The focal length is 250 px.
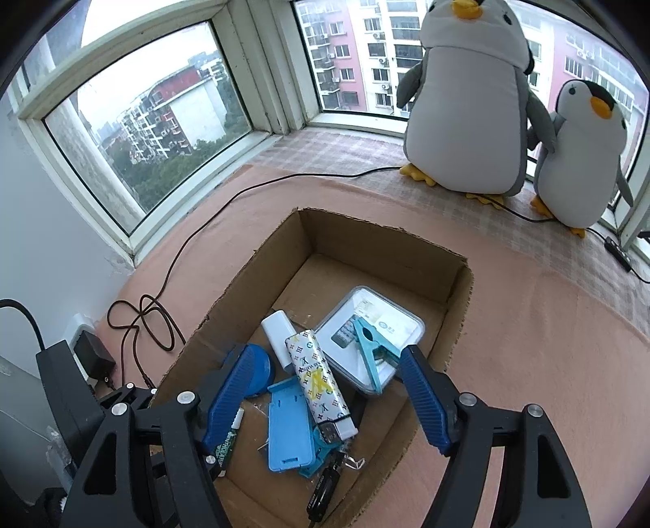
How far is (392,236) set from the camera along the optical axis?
0.643 ft

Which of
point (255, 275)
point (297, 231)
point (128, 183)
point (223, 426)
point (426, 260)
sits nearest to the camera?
point (223, 426)

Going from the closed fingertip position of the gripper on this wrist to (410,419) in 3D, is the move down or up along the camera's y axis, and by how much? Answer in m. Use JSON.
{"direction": "down", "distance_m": 0.053}

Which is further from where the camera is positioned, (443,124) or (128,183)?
(128,183)

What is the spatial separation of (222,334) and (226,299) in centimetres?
3.3

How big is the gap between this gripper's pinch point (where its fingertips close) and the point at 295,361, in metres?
0.05

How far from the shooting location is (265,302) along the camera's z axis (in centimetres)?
23.9

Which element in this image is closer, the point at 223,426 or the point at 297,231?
the point at 223,426

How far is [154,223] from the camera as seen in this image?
37.0 cm

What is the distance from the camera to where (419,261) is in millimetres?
197

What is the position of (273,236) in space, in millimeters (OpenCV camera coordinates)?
(-47, -40, 218)

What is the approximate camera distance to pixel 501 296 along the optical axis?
207 millimetres

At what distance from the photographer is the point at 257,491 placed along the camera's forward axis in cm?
15.2

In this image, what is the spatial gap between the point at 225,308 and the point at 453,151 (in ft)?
0.99

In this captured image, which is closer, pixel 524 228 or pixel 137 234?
pixel 524 228

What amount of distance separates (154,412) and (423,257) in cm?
19.9

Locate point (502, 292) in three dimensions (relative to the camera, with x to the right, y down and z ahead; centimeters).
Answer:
(17.8, 1.0, 20.9)

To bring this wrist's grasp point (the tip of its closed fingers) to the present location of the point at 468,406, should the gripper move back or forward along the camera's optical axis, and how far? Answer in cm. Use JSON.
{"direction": "back", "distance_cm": 6.3}

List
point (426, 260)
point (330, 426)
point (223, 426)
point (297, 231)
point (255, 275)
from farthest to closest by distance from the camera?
1. point (297, 231)
2. point (255, 275)
3. point (426, 260)
4. point (330, 426)
5. point (223, 426)

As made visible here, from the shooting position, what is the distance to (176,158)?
37.9 centimetres

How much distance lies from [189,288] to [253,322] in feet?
0.42

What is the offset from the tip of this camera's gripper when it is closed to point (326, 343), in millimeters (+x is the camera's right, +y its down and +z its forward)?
(-1, 9, 54)

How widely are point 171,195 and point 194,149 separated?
10.5 centimetres

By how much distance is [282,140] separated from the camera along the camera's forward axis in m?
0.47

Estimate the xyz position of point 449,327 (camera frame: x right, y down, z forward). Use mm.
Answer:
(92, 33, 169)

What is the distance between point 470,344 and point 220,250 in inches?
12.39

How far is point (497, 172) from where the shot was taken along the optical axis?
0.23 metres
